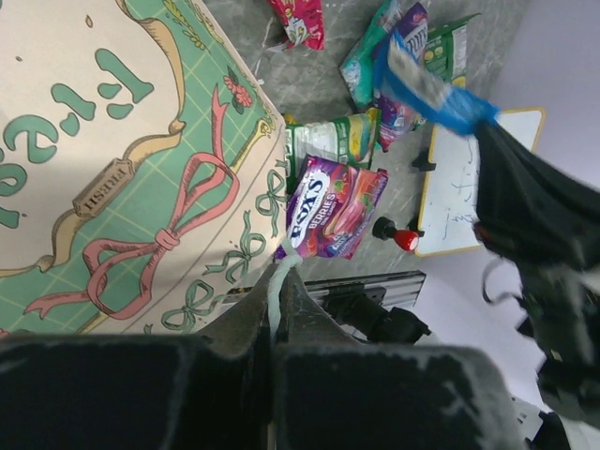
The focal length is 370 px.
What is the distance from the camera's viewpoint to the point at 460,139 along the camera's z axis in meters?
0.639

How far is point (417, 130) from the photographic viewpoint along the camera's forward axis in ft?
2.096

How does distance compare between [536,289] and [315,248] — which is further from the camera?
[315,248]

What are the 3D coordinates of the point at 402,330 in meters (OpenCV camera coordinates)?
(0.175, 0.173, 0.616)

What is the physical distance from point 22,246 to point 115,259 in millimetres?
29

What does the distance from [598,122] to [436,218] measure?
35.3cm

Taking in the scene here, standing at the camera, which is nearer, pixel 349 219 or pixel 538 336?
pixel 538 336

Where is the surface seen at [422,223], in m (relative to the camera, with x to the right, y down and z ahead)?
(0.245, -0.008, 0.728)

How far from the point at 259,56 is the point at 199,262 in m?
0.294

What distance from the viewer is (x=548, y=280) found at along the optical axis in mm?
273

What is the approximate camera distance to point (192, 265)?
6.10 inches

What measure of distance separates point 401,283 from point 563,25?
2.061 feet

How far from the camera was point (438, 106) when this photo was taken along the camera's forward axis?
0.298 meters

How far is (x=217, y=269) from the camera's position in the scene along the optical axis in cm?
16.1

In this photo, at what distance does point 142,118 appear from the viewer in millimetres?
140

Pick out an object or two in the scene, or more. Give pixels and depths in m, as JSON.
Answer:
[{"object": "blue snack packet", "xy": [441, 94], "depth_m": 0.296}, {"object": "purple packet", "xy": [333, 206], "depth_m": 0.439}]

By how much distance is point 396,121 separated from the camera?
0.463 m

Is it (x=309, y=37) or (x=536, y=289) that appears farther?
(x=309, y=37)
